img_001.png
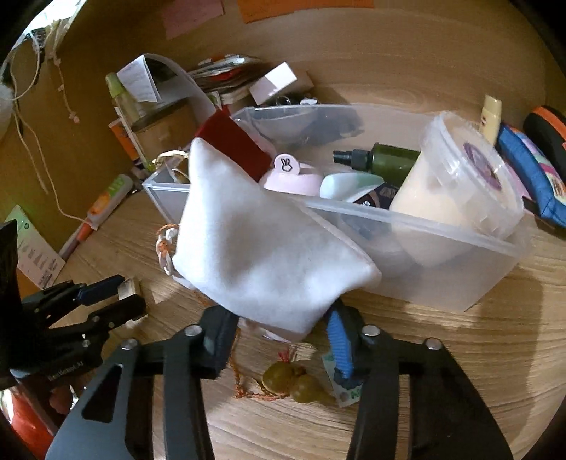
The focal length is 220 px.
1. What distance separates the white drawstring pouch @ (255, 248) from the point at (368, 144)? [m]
Measured point to point, the white drawstring pouch @ (255, 248) and the point at (368, 144) are 0.191 meters apart.
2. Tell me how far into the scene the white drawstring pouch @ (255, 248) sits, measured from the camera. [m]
Looking through the camera, the white drawstring pouch @ (255, 248) is about 0.087 meters away.
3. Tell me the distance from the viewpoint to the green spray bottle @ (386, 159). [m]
In this image, the depth of the green spray bottle @ (386, 159) is roughly 0.173 meters.
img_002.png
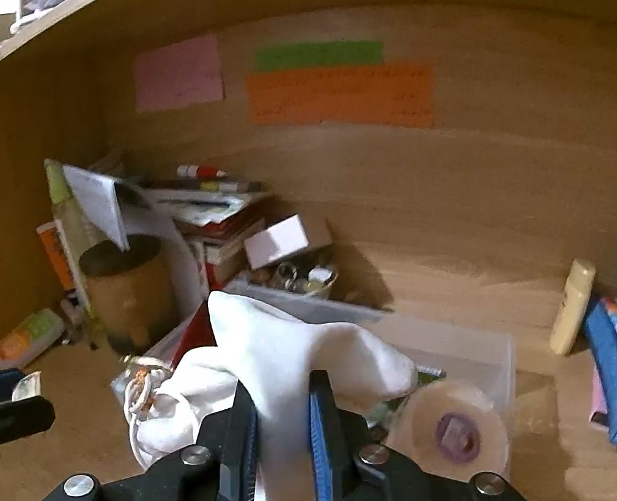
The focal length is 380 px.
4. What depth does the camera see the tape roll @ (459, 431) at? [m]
The tape roll @ (459, 431) appears at a camera distance of 0.165 meters.
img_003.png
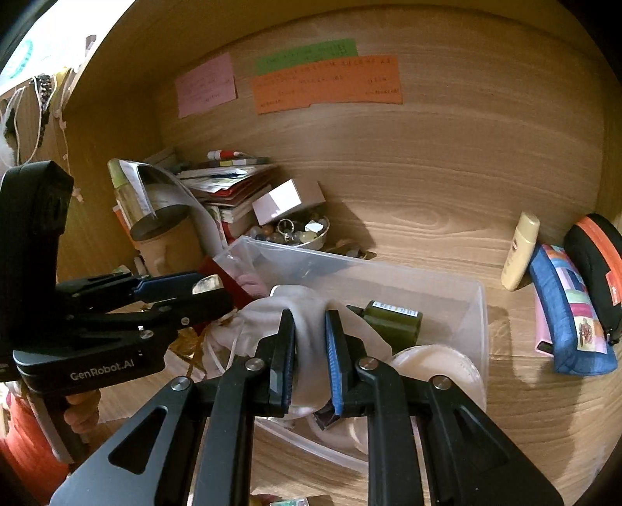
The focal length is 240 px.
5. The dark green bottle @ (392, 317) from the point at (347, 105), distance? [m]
From the dark green bottle @ (392, 317) to the point at (347, 105) it is 0.250 meters.
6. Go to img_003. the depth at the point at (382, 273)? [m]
The point at (382, 273) sits 0.207 meters from the camera.
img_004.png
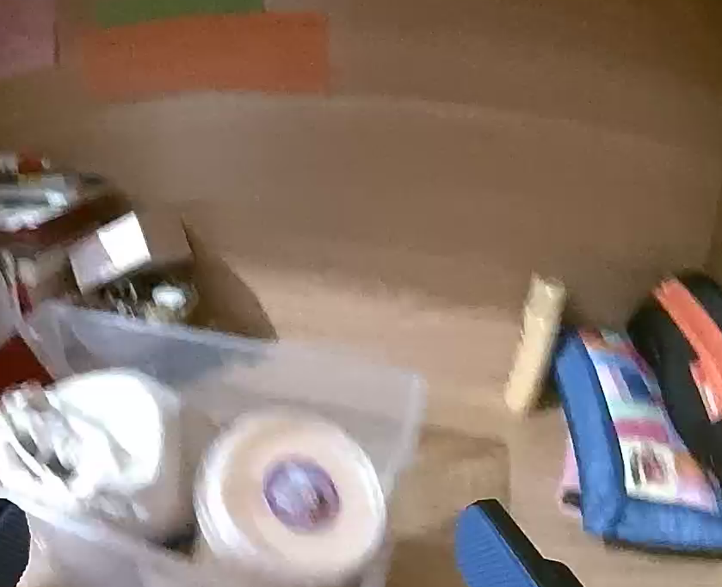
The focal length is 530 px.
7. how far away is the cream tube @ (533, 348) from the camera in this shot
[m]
The distance from the camera to the cream tube @ (533, 348) is 0.367 meters.
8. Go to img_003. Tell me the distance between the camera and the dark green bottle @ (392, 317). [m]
From where the picture was taken, the dark green bottle @ (392, 317) is about 0.193 meters away.
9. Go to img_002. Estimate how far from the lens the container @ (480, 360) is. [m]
The camera sees the container @ (480, 360) at a depth of 0.278 meters.
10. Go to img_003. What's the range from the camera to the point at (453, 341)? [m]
The distance from the camera to the point at (453, 341) comes out to 0.196 meters.
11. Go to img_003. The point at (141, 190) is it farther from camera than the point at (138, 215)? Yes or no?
no
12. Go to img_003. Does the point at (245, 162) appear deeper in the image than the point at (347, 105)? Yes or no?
yes
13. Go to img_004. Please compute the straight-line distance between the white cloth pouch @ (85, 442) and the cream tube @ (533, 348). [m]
The Euclidean distance from the white cloth pouch @ (85, 442) to the cream tube @ (533, 348) measures 0.296 meters.
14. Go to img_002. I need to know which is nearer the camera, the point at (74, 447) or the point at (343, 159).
Comparing the point at (74, 447) and the point at (343, 159), the smaller distance from the camera belongs to the point at (74, 447).
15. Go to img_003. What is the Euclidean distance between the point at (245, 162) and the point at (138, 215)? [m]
In the real scene, the point at (245, 162) and the point at (138, 215) are separated by 0.188 meters, point to point.
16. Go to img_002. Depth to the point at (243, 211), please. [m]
Along the camera's viewing axis, the point at (243, 211) is 0.397 meters out.
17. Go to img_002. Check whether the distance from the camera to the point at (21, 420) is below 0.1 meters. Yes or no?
no
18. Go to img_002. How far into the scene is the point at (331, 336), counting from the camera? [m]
The depth of the point at (331, 336) is 0.127 meters.
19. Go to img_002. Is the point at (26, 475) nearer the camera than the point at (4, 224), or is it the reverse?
Comparing the point at (26, 475) and the point at (4, 224), the smaller distance from the camera belongs to the point at (26, 475).
